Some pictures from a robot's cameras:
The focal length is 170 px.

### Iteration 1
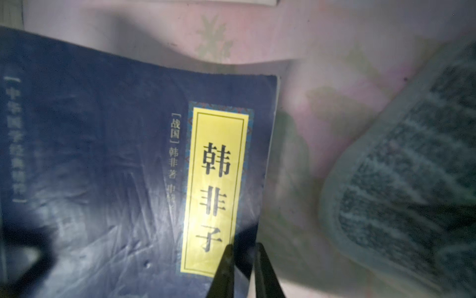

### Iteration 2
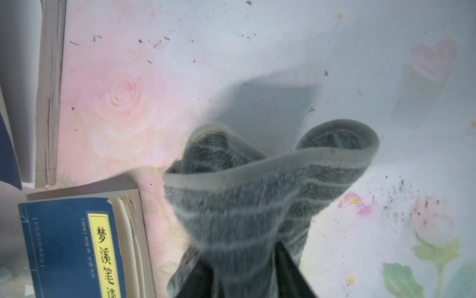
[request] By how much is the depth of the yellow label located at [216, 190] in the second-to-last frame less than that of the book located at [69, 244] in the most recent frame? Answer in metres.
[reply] 0.070 m
